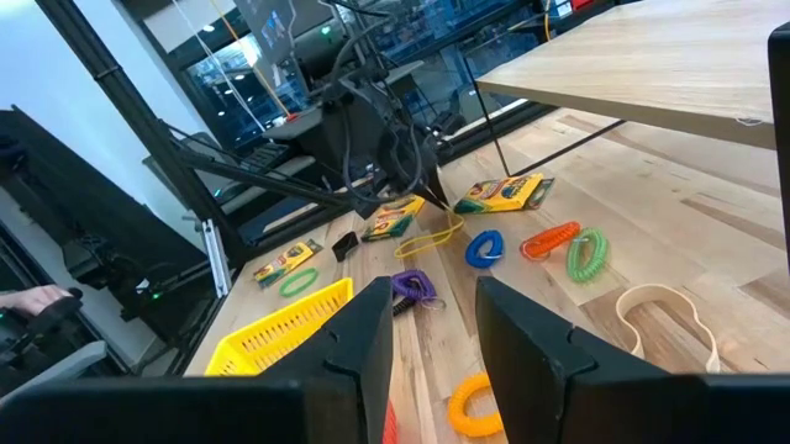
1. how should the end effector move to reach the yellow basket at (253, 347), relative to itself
168 millimeters left, 205 millimeters down, 239 millimeters forward.
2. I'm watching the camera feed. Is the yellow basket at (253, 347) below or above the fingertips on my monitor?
Below.
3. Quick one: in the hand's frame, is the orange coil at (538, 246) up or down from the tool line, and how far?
99 millimeters down.
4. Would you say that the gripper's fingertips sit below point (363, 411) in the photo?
No.
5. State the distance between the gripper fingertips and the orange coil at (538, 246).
298 millimeters.
